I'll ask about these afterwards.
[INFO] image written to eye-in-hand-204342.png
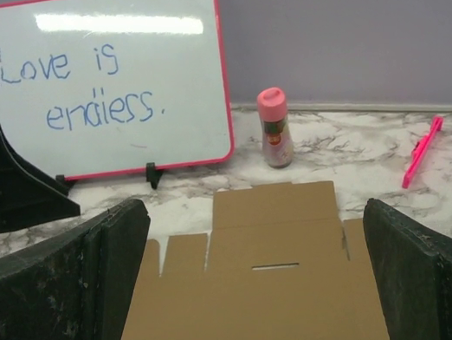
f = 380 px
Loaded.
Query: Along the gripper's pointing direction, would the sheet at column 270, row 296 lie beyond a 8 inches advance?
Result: no
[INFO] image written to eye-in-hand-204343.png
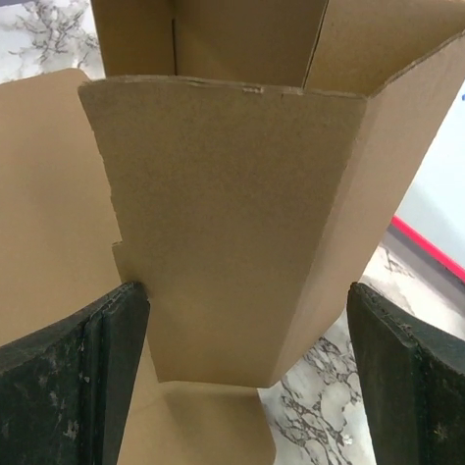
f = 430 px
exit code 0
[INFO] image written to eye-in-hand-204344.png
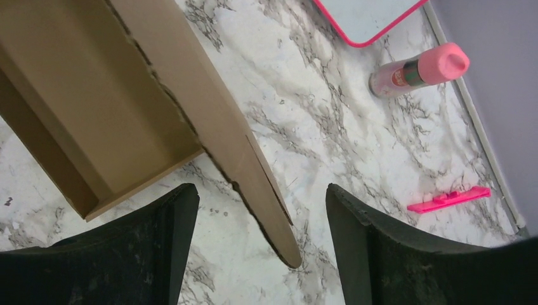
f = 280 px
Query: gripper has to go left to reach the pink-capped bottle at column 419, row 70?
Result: no
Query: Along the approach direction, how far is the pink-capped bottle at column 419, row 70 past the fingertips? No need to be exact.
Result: ~8 inches
